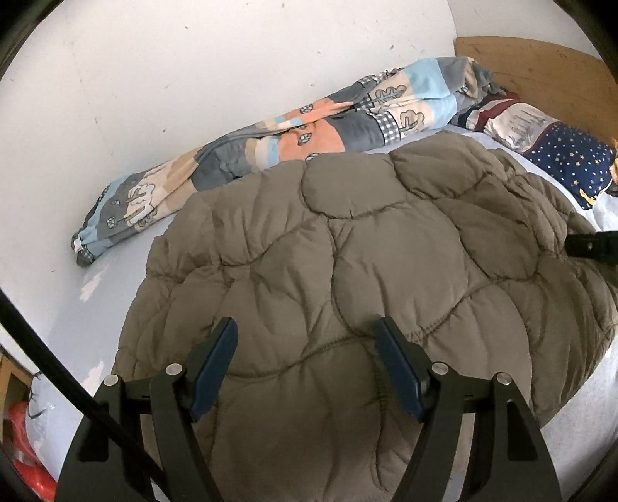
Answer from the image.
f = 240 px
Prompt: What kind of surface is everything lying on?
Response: It is lying on what looks like a bed with a pale sheet, next to a white wall.

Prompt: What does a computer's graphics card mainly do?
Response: It renders images for the display.

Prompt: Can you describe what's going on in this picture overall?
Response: A big, puffy brown quilted item is spread out in front of black gripper parts with blue fingertips. Behind it lies colourful patterned fabric in orange, blue and grey, with a plain white wall and a wooden board in the background. Something shiny and red peeks in at the lower left.

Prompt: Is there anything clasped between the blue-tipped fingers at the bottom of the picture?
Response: No, the fingers are open with nothing clasped between them, though they are right in front of the puffy brown fabric.

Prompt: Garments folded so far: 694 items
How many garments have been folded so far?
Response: So far, 694 items have been folded.

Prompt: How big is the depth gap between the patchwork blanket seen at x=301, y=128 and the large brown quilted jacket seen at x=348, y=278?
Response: About 48.2 cm further away.

